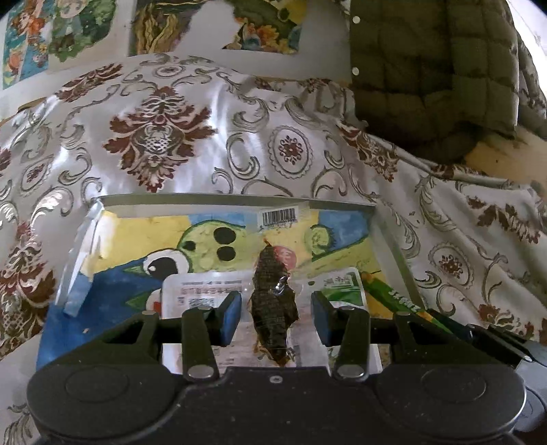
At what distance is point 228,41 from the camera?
0.596m

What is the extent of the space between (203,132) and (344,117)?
0.409 meters

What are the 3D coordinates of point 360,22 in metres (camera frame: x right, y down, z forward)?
(0.196, -0.495, 0.416)

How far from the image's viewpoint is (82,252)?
213mm

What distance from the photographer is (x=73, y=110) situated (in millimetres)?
291

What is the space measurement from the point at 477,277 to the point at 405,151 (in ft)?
0.972

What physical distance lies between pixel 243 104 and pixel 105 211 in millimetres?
262

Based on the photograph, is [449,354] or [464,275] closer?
[449,354]

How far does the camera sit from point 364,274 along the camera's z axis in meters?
0.276

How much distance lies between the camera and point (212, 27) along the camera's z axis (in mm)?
554

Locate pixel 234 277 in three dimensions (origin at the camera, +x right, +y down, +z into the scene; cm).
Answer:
(-3.3, 3.4, 20.1)

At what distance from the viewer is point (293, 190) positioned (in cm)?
34.1

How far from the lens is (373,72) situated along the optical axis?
46.7 cm

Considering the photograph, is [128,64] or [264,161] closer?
[264,161]

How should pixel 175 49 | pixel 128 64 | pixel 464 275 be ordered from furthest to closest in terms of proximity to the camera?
pixel 175 49 > pixel 128 64 > pixel 464 275

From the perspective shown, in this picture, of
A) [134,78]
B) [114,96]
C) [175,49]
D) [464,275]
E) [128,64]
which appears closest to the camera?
[464,275]

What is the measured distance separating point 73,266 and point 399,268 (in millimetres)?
352

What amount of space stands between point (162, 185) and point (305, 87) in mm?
538

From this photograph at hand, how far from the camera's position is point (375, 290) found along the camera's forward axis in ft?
0.831

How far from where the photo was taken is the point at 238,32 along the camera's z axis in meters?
0.585

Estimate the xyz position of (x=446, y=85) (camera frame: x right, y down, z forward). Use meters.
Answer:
(0.346, -0.303, 0.366)

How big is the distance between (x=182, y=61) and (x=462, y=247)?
0.616 meters

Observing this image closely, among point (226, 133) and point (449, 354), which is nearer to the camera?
point (449, 354)
